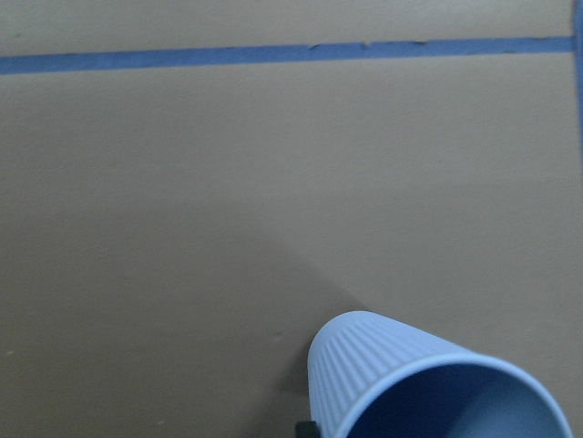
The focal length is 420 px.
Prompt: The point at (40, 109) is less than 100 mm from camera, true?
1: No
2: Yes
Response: 1

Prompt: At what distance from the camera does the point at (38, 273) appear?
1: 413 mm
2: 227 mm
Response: 2

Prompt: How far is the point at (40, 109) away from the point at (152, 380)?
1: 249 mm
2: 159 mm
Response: 2

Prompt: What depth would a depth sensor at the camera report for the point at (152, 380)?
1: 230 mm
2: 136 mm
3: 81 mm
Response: 1

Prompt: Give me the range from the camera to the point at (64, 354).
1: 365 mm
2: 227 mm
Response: 2

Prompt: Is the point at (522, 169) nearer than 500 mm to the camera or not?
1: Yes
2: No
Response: 1

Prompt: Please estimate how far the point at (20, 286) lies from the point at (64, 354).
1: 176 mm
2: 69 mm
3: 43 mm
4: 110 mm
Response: 3

